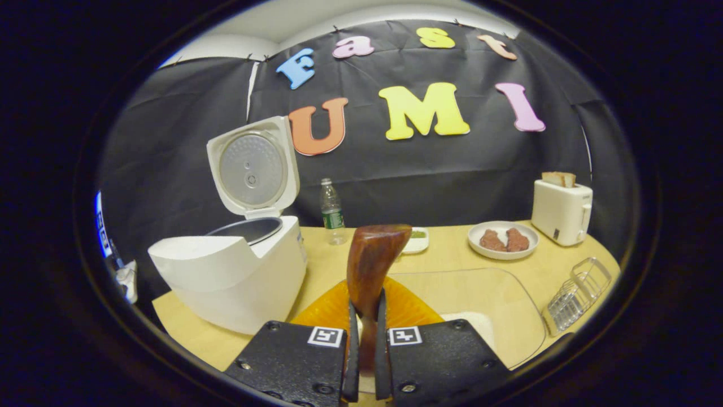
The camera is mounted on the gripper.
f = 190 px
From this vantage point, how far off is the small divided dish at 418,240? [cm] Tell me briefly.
Roughly 50.0 cm.
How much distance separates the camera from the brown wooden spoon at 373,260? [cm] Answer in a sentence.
The camera is 9.1 cm from the brown wooden spoon at 373,260.
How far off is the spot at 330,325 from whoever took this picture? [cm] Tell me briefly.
Estimated at 7.5 cm.
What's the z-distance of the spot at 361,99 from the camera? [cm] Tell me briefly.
About 73.0 cm from the camera.
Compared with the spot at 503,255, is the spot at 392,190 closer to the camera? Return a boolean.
false
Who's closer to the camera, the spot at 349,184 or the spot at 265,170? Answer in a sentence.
I'd say the spot at 265,170.
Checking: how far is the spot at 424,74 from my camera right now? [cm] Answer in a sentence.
It's 62.2 cm away.
